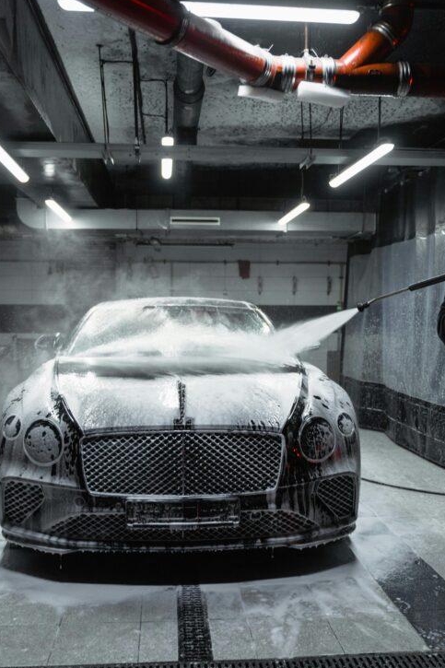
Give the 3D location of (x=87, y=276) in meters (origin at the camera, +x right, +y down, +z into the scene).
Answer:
(-2.73, -1.16, 11.17)

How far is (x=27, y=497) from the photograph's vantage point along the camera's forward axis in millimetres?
2915

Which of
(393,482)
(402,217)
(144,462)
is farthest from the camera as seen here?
(402,217)

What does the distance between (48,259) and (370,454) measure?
750 centimetres

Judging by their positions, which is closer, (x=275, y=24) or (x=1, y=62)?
(x=1, y=62)

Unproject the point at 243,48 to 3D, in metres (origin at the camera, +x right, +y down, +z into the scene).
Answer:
(0.14, -1.89, 3.69)

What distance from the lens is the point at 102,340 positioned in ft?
14.3

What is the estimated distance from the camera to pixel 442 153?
5790 mm

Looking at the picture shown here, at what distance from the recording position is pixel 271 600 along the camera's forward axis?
2.84 m

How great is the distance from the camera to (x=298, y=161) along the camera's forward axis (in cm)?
626

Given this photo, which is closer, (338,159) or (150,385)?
(150,385)

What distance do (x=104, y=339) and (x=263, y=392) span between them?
66.5 inches

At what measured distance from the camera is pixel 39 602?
9.11 feet

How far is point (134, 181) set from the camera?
11.0 meters

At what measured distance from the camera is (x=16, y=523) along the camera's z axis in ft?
9.66

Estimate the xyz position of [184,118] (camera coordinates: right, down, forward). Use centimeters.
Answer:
(-42, -239, 615)

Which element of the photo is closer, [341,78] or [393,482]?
[341,78]

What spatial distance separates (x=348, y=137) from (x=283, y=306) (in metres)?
3.74

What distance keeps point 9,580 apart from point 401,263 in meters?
6.46

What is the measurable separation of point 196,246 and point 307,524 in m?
8.75

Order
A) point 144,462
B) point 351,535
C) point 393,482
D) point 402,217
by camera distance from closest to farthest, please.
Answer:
point 144,462 < point 351,535 < point 393,482 < point 402,217

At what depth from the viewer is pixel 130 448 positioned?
9.45 feet

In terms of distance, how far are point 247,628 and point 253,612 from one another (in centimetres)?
16
